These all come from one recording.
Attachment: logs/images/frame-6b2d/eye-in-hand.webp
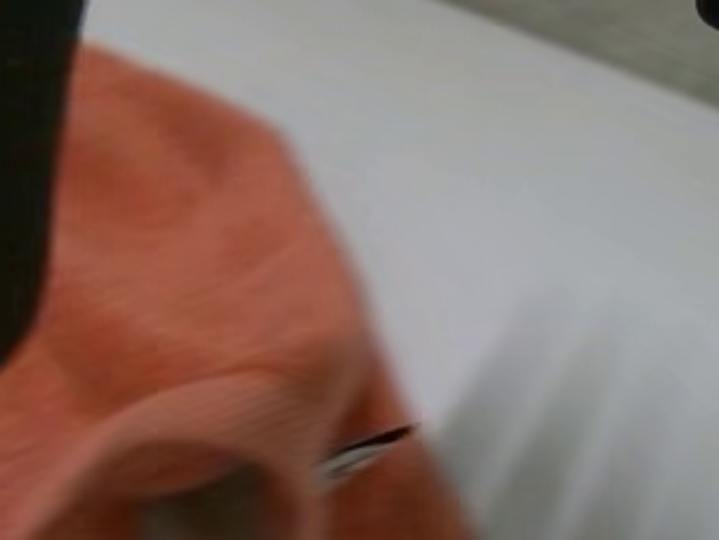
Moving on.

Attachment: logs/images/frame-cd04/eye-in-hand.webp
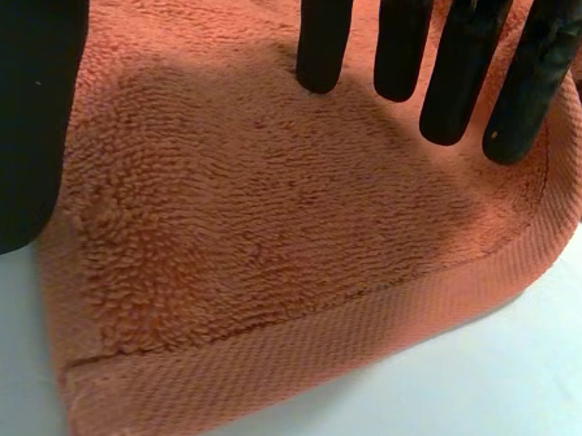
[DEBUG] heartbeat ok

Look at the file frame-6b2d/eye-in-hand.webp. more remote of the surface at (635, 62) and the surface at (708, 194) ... surface at (635, 62)
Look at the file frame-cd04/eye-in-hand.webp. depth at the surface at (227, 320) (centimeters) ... 11
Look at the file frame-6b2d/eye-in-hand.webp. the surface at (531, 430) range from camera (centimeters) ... 30
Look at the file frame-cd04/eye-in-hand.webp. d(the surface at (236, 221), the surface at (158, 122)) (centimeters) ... 4
